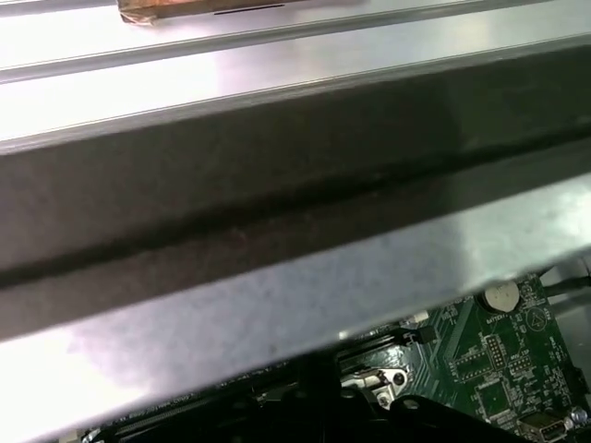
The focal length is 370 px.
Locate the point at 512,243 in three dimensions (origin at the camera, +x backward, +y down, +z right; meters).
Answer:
(-0.029, 0.001, 0.018)

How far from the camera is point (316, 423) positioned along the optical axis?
0.257 feet

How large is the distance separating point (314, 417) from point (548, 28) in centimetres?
31.6

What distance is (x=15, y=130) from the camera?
192 millimetres

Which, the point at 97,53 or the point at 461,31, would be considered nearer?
the point at 97,53

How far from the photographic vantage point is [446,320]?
187 millimetres

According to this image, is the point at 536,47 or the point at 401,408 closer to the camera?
the point at 401,408

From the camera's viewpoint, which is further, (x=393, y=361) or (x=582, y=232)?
(x=393, y=361)

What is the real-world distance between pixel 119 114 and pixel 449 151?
213 millimetres

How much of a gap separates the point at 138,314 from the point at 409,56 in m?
0.26

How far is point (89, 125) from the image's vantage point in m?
0.20

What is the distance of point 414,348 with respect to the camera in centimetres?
18.1

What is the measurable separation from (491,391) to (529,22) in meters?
0.25

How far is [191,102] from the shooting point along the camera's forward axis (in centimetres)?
21.1

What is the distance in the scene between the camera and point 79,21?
0.685 feet

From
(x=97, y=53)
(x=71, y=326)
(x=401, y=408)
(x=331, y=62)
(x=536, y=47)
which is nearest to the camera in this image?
(x=71, y=326)

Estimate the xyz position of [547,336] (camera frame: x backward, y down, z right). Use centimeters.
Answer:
(-19.5, 5.9, 13.6)

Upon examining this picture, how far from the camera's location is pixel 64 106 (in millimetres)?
199

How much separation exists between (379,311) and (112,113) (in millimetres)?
217

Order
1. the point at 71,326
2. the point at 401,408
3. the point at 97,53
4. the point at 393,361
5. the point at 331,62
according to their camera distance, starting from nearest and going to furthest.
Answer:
the point at 71,326, the point at 401,408, the point at 393,361, the point at 97,53, the point at 331,62

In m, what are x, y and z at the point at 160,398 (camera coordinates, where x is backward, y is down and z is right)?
(-0.023, 0.011, -0.009)

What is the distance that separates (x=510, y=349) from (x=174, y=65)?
24.4 cm

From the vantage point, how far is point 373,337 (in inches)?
7.02
